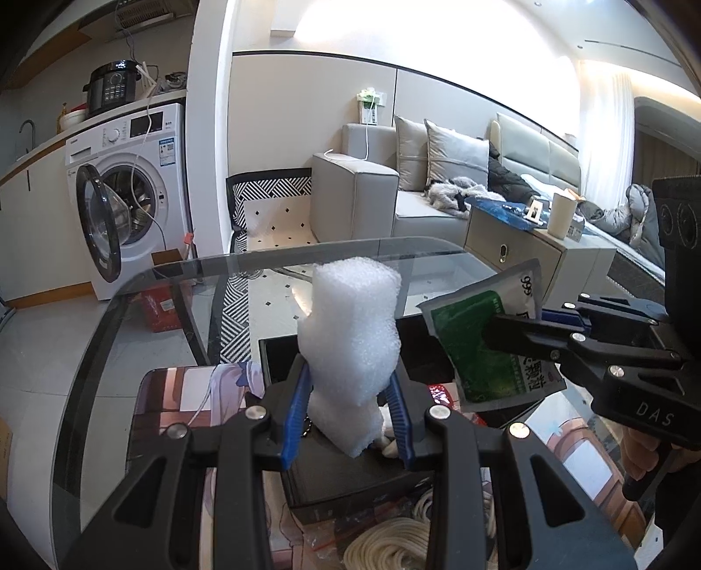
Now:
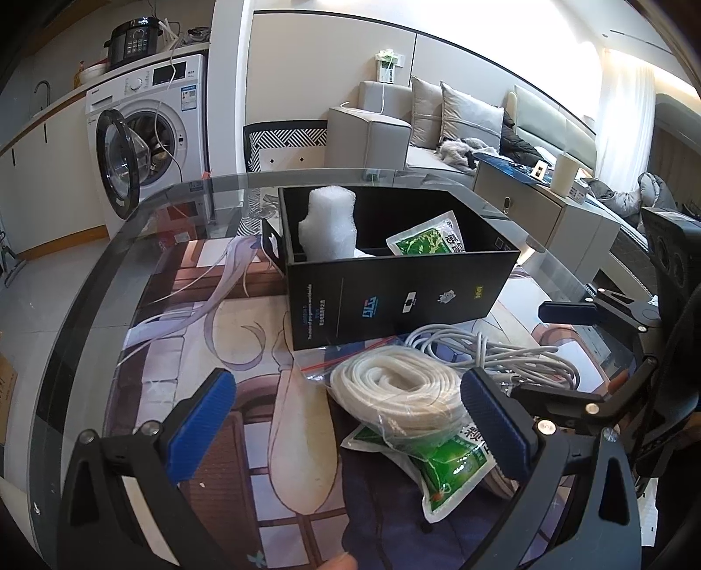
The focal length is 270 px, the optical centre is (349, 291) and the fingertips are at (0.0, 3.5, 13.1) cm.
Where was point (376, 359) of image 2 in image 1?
[388, 540]
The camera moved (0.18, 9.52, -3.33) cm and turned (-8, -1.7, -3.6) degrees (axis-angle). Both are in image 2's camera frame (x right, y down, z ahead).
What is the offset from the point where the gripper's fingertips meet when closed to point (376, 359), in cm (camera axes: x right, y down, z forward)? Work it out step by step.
Match in image 1: (388, 540)
Lens distortion: too large to triangulate
Depth by eye ≈ 16.2 cm
Right of the camera = (x − centre x) × depth ÷ focal length = (376 − 349) × 16.2 ÷ 270 = 1.6 cm
Down from the camera = (y − centre y) × depth ÷ focal length = (359 − 291) × 16.2 ÷ 270 = 4.1 cm
Offset = (right, down, depth) − fingertips = (1.6, 4.1, 16.2) − (0.0, 3.5, 13.1) = (1.6, 0.6, 3.1) cm
Would the fingertips close on that exact spot? no
